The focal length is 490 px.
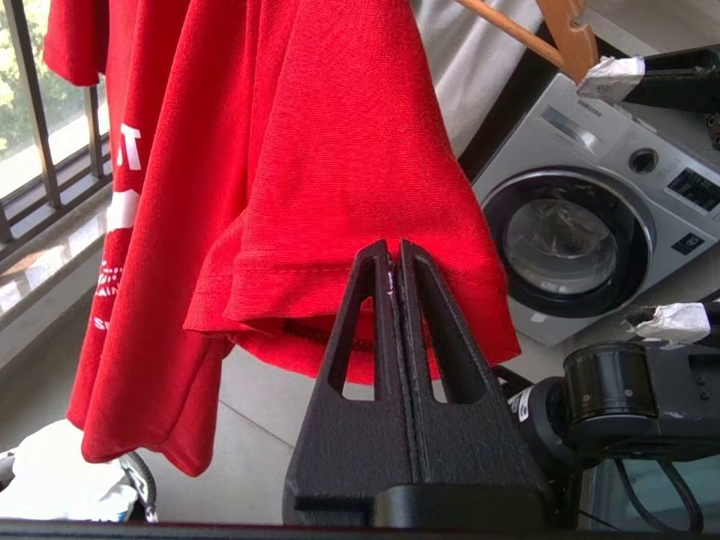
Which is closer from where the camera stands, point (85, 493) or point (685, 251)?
point (85, 493)

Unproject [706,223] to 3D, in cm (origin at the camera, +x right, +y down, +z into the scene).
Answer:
(92.4, -12.3, 131.0)

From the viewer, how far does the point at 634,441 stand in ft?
1.23

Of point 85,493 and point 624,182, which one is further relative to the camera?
point 624,182

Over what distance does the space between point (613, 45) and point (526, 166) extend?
35.9 cm

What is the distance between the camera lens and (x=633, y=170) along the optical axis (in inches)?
51.22

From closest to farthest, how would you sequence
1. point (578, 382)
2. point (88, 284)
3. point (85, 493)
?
point (578, 382) < point (85, 493) < point (88, 284)

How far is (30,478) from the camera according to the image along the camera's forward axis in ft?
2.49

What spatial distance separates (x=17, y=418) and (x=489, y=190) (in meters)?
1.36

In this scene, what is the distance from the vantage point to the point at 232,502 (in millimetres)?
1152

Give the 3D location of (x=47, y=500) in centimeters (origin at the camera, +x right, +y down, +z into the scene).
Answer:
(-50.6, 37.4, 76.4)

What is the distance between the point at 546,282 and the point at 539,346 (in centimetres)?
29.7

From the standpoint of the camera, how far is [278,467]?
1225 millimetres

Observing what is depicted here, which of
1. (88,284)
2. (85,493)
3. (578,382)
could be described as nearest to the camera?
(578,382)

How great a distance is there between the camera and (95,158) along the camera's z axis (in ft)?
3.69

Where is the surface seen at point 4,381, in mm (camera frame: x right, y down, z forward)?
(-764, 239, 1013)

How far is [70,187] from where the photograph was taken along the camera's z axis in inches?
43.40

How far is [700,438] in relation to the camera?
347mm

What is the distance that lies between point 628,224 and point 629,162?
182 millimetres

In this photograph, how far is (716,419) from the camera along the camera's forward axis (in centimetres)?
34.2

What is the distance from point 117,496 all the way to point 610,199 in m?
1.36

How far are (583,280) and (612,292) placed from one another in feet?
0.32

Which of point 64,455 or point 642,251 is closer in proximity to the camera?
point 64,455
